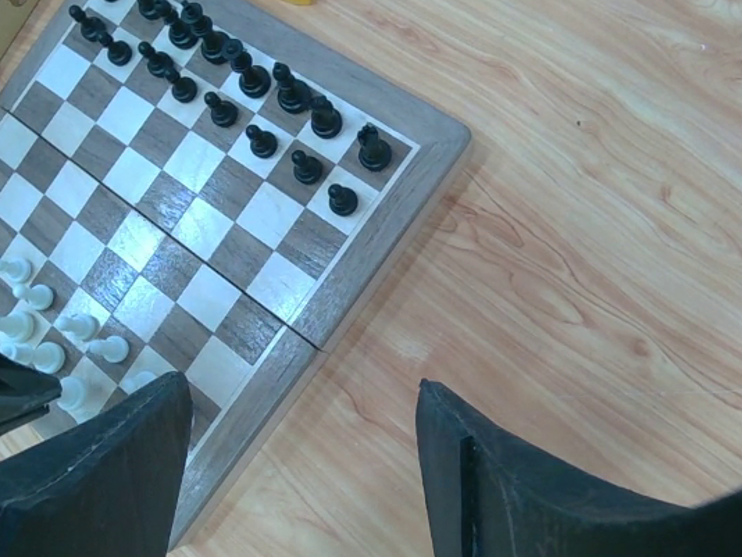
1. How long is a straight line from the fingertips to the board at 181,243? No need to be exact.
22 centimetres
2. Approach-axis distance from fingertips to the small white pawn at 13,268, please. No need to be exact.
18 centimetres
3. Estimate the left/right move needed to align the gripper with the small white pawn at 13,268. No need to be exact.
19 centimetres to the left
